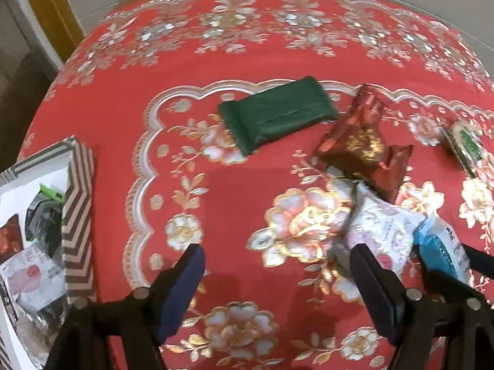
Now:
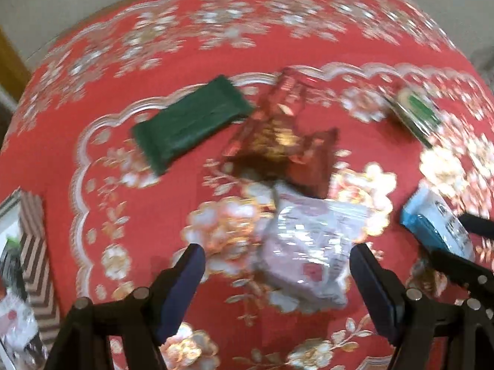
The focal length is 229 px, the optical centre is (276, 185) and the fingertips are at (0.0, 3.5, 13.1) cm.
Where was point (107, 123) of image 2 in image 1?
[186, 93]
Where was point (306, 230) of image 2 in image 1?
[382, 226]
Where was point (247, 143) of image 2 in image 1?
[342, 143]
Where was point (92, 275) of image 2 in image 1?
[149, 243]
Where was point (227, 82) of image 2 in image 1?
[317, 84]
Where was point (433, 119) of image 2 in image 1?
[477, 153]
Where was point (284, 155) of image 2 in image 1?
[374, 159]
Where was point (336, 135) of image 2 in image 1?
[410, 152]
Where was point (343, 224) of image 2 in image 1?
[408, 226]
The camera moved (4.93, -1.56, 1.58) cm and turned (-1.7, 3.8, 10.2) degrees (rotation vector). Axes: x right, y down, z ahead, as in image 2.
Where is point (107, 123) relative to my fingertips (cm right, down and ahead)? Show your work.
In image 1: (186, 93)
Lens distortion: too large to triangulate
Depth by eye ≈ 17.0 cm
Right of the camera ≈ -16.3 cm
Down from the camera ≈ -6.0 cm
From the fingertips = (right, down, depth) − fingertips = (-16.3, -6.0, 17.0) − (0.0, 3.5, 13.1) = (-16.3, -9.5, 3.9) cm
Is that point where the fingertips would close? no
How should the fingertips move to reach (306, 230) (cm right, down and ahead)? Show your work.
In image 1: (382, 226)
Lens distortion: too large to triangulate
Depth by eye ≈ 13.6 cm
Right of the camera = (x − centre x) × depth / focal length = (306 − 276) × 13.6 / 229 = 1.8 cm
Down from the camera = (y − centre y) × depth / focal length = (230 − 185) × 13.6 / 229 = 2.7 cm
From the fingertips = (right, down, depth) − fingertips = (1.8, 2.7, 13.6) − (0.0, 3.5, 13.1) = (1.8, -0.8, 0.5) cm
Is that point where the fingertips would close? maybe
